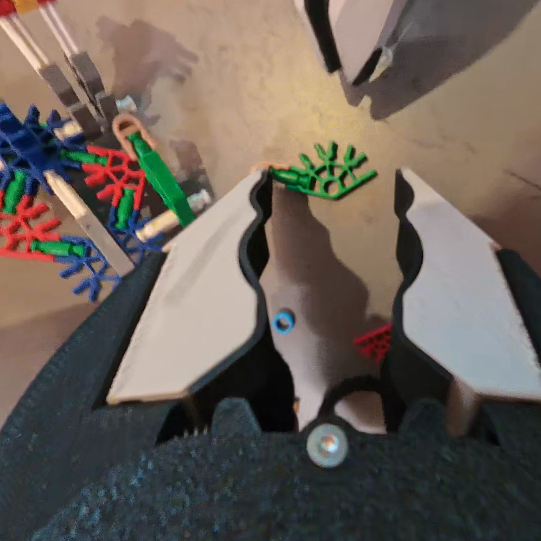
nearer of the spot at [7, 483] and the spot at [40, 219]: The spot at [7, 483].
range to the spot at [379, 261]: 15.3cm.
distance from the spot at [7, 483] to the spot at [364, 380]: 13.0cm.
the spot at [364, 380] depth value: 16.6cm.
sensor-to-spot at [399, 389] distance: 7.9cm.
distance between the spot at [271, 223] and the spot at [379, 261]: 5.1cm.
